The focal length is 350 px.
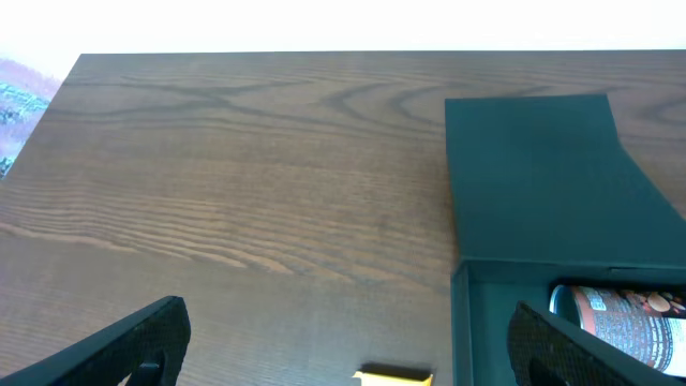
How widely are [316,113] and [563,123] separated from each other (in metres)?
0.32

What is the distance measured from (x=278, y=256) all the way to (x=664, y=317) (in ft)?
1.20

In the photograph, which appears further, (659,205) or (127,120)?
(127,120)

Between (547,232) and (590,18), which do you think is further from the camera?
(590,18)

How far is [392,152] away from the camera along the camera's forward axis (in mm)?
455

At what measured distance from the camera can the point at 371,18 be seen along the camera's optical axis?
1.619ft

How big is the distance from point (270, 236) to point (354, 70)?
278 millimetres

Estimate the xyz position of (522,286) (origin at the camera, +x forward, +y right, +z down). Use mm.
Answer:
(362, 185, 97)

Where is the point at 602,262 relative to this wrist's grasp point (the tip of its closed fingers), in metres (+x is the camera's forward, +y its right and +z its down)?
(0.193, 0.216, 0.024)

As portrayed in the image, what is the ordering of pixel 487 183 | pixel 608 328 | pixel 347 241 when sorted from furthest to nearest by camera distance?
pixel 347 241 > pixel 487 183 > pixel 608 328

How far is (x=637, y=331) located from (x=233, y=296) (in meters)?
0.39

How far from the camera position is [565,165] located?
0.39 metres

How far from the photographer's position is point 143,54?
62.6 cm

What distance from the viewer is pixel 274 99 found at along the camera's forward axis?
1.729ft

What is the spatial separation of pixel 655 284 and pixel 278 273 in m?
0.37

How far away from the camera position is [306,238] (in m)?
0.42

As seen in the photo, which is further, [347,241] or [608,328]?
[347,241]

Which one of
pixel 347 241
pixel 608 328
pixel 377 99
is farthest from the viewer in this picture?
pixel 377 99

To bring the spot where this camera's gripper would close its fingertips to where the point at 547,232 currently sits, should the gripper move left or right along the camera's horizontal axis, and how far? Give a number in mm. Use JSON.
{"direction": "right", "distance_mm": 184}

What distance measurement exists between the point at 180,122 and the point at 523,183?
48.8 centimetres

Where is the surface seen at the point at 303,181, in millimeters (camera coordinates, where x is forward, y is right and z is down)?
(459, -55, -16)

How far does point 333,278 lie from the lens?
1.311 ft

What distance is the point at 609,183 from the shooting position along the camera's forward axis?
35.8 centimetres

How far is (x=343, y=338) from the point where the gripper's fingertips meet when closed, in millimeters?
301

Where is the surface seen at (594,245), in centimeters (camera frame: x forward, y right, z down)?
(30.0, 21.6, 4.5)

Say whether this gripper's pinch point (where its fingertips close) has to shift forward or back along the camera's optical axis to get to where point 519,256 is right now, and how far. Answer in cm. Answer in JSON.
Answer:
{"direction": "forward", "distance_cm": 20.5}

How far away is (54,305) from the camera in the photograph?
0.44 meters
